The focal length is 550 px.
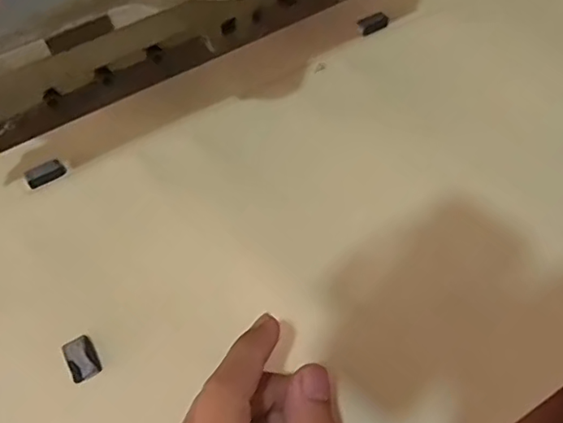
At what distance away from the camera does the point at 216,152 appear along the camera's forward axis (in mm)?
368

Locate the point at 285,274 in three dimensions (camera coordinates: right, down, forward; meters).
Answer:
(0.002, 0.035, 0.310)

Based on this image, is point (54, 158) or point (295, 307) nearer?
point (295, 307)

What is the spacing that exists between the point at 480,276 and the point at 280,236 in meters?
0.112

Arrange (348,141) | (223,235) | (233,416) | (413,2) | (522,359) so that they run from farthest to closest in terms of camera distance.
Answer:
(413,2) → (348,141) → (223,235) → (522,359) → (233,416)

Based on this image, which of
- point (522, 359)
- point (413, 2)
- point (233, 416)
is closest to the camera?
point (233, 416)

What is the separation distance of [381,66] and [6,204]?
0.274 meters

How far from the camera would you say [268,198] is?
342 millimetres

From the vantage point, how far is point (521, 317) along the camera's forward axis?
0.278 metres

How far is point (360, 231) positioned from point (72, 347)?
6.63 inches

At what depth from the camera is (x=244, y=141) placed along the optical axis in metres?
0.371

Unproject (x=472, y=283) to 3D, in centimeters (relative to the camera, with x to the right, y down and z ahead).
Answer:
(10.1, 3.8, 29.2)

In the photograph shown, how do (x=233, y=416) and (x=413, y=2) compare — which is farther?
(x=413, y=2)

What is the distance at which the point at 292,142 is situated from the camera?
0.366m

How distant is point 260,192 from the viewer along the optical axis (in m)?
0.346

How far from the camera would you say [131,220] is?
344 mm

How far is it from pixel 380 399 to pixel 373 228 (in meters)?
0.097

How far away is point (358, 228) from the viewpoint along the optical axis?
0.322 m

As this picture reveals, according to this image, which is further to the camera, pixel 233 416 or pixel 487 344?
pixel 487 344

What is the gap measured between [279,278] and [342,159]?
94mm

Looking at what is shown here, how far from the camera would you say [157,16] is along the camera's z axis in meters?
0.281

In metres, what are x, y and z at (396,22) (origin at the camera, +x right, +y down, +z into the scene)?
(0.089, -0.147, 0.430)

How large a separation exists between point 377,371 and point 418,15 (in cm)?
29.0
